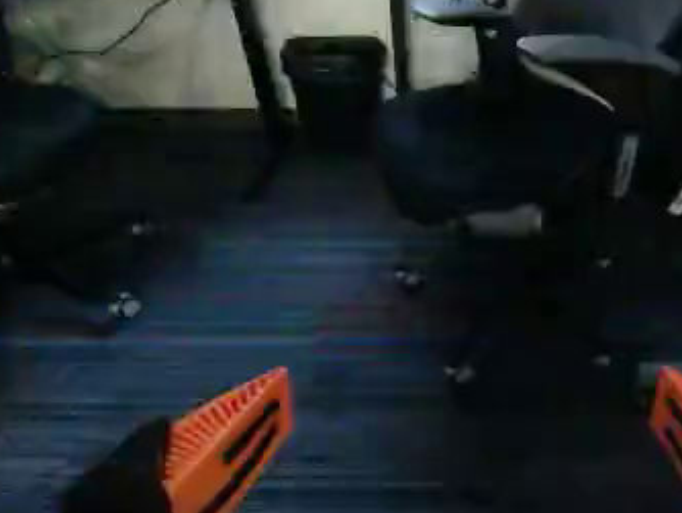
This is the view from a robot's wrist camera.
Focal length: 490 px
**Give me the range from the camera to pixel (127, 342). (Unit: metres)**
1.418 m

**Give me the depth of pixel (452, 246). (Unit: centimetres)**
153.3 cm

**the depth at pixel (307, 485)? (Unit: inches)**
40.0 in

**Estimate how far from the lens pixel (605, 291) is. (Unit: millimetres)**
1259 mm

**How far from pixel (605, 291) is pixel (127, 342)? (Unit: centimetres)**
129.5 cm

